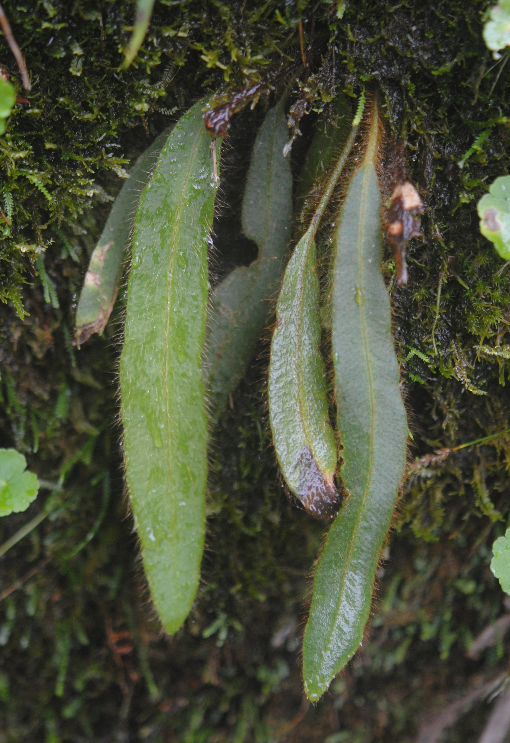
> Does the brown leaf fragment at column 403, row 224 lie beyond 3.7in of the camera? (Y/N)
Y
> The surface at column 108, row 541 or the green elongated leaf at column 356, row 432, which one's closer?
The green elongated leaf at column 356, row 432
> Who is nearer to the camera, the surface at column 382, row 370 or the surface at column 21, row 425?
The surface at column 382, row 370
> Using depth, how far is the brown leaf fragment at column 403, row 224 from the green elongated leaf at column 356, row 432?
1.8in
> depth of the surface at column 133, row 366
5.2in
